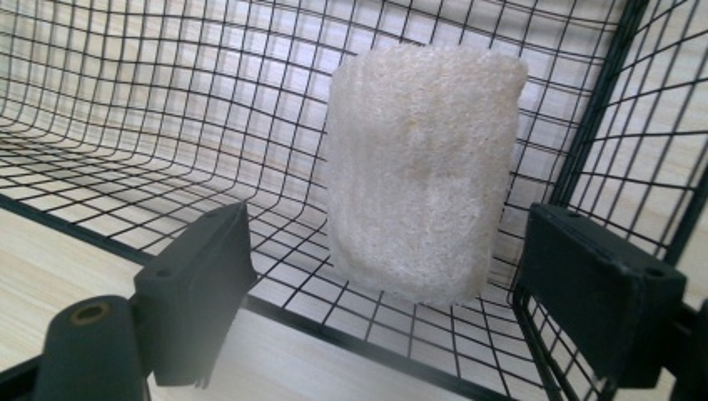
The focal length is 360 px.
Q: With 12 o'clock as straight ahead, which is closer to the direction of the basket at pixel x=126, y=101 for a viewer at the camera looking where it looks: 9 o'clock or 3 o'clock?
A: 9 o'clock
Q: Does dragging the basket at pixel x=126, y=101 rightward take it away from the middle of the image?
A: no
